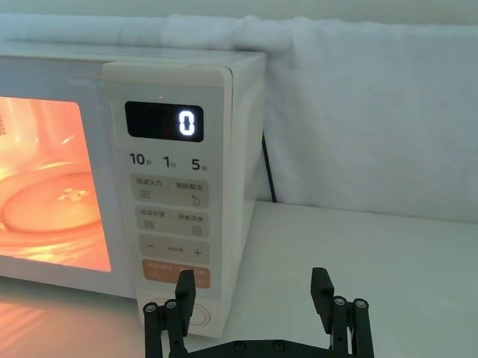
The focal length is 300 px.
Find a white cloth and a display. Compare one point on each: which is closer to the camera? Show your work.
White cloth: pixel (372, 117), depth ≈ 44.0 cm
Display: pixel (158, 121), depth ≈ 19.0 cm
Depths: 19.0 < 44.0
Closer: display
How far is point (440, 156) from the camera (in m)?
0.448
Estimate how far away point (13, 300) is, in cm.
32.0
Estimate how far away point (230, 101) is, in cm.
18.3
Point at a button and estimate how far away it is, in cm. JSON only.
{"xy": [160, 271], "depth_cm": 24.7}
